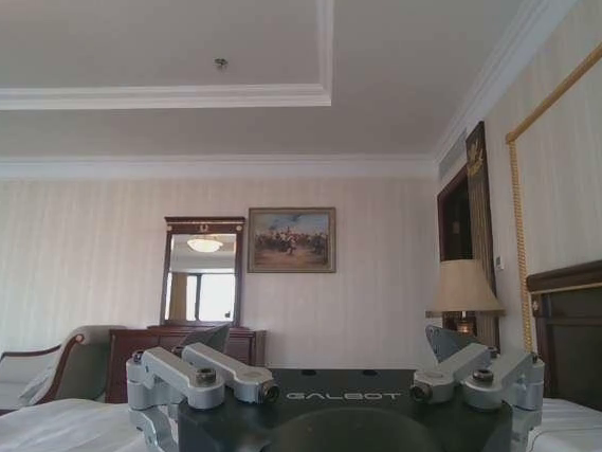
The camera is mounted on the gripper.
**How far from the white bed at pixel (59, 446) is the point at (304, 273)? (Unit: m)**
roughly 2.65 m

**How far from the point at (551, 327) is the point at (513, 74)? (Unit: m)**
roughly 1.36 m

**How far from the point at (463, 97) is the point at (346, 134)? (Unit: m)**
roughly 0.96 m

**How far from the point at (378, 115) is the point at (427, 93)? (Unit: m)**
roughly 0.43 m

